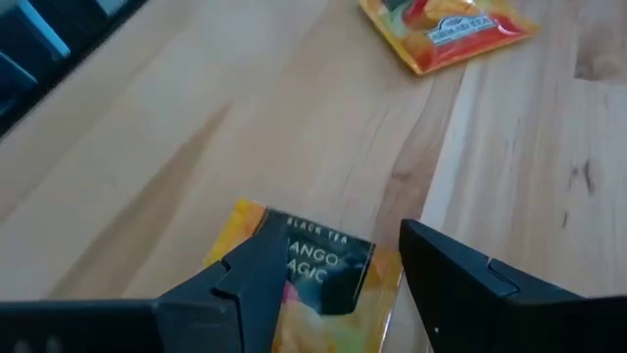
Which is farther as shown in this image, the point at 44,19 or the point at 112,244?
the point at 44,19

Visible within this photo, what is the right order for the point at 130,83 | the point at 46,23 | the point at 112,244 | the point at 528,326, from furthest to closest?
the point at 46,23, the point at 130,83, the point at 112,244, the point at 528,326

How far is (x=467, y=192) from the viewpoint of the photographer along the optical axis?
4.55 inches

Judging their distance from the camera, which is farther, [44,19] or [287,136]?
[44,19]

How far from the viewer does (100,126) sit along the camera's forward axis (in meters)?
0.17

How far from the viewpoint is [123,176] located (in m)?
0.15

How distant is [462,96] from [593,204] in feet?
0.20

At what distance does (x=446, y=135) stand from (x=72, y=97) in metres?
0.21

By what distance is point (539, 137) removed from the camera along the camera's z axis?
12.3cm

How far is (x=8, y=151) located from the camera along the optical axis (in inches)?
6.66

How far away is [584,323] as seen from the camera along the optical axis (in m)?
0.04

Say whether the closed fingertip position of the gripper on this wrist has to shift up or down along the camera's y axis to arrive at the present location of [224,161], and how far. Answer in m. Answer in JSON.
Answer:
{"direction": "up", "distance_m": 0.025}

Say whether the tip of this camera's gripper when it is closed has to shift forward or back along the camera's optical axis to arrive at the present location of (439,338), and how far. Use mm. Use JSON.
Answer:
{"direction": "back", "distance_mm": 29}

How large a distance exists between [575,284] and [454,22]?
0.13m

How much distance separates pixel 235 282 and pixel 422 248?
0.166 feet

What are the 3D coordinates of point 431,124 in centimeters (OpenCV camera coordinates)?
(4.7, -2.2, 13.4)

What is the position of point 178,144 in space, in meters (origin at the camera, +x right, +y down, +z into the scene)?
(-0.067, -0.015, 0.151)

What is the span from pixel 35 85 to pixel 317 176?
0.20m

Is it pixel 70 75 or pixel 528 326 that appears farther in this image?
pixel 70 75

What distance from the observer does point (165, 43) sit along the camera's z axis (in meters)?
0.20

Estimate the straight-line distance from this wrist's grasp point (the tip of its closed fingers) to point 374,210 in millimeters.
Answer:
14

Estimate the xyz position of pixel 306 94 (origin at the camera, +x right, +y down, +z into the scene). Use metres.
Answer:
(-0.007, -0.040, 0.154)

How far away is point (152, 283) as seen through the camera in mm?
116

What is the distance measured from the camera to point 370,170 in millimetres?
127

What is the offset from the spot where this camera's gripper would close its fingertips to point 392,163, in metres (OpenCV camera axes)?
(0.018, -0.024, 0.018)

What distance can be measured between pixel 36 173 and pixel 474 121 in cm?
20.8

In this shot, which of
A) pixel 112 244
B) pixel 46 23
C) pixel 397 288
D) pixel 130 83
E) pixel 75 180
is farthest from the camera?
pixel 46 23
